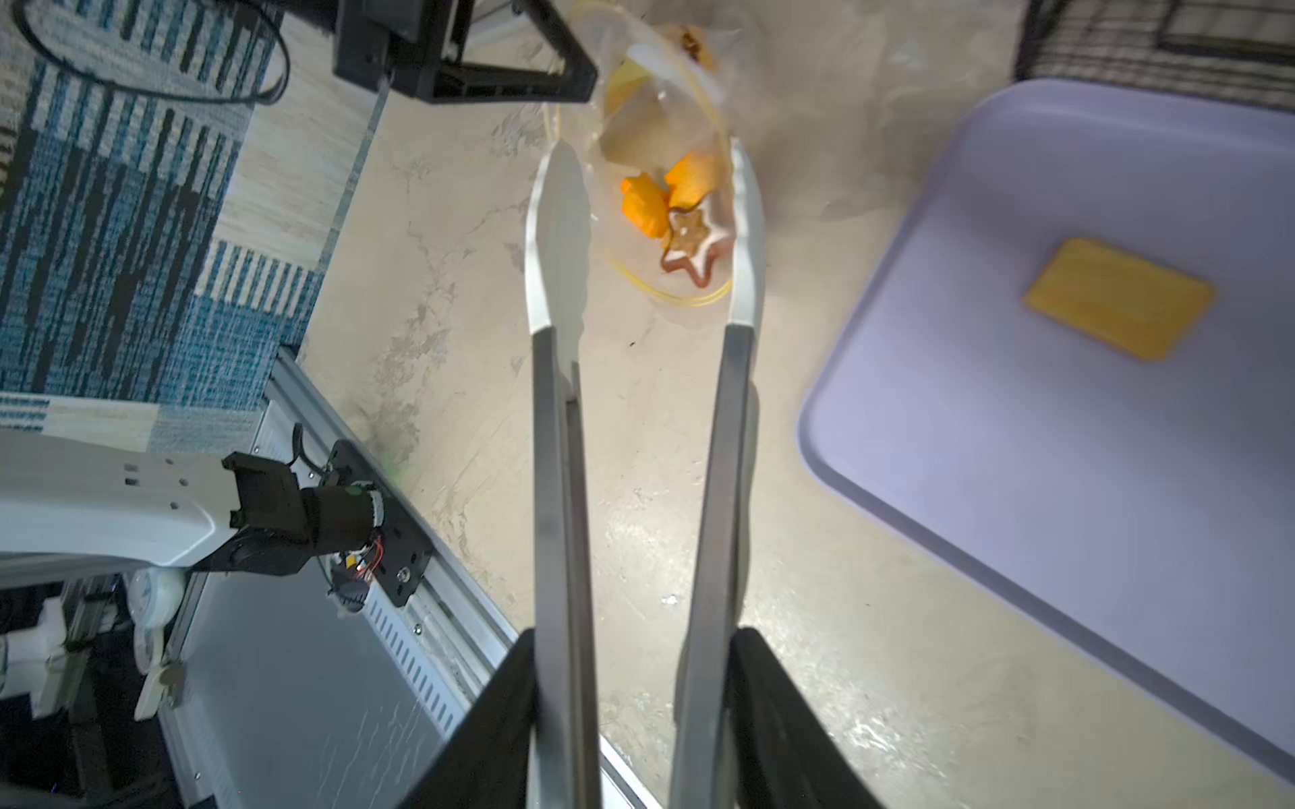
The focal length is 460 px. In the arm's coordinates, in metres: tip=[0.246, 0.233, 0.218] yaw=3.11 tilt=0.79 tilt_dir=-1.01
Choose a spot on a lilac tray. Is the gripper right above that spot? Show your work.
Lilac tray: pixel (1051, 489)
Spot straight below the gripper: (644, 661)
Gap right in the image ~ 0.113 m
Gap up in the image ~ 0.033 m
Image right, in the arm's axes = (cos(yaw), sin(yaw)) = (cos(3.11), sin(3.11)) = (-1.000, 0.032)
Image up, in the arm's axes = (-sin(yaw), cos(yaw)) = (-0.032, -1.000)
Move = gap right * image right + gap up * image up = 0.113 * (-1.000, 0.032) + 0.033 * (-0.032, -1.000) = (-0.114, -0.029) m
New position = tip + move = (0.246, 0.233) + (-0.114, -0.029) = (0.132, 0.204) m
Distance to move = sqrt((-0.114)**2 + (-0.029)**2) = 0.118 m
Lined up (within 0.02 m)? 0.118 >= 0.02, so no
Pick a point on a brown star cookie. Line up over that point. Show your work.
Brown star cookie: pixel (690, 245)
Spot straight below the gripper: (644, 661)
Gap right in the image ~ -0.063 m (measured in the arm's xy plane; from this camera angle, the point appears right of the landing spot)
Gap up in the image ~ 0.182 m
Image right, in the arm's axes = (cos(yaw), sin(yaw)) = (cos(3.11), sin(3.11)) = (-1.000, 0.032)
Image up, in the arm's axes = (-sin(yaw), cos(yaw)) = (-0.032, -1.000)
Move = gap right * image right + gap up * image up = -0.063 * (-1.000, 0.032) + 0.182 * (-0.032, -1.000) = (0.057, -0.184) m
New position = tip + move = (0.246, 0.233) + (0.057, -0.184) = (0.303, 0.049) m
Distance to move = sqrt(0.057**2 + (-0.184)**2) = 0.193 m
Lined up to begin with (within 0.02 m)? 0.193 >= 0.02, so no
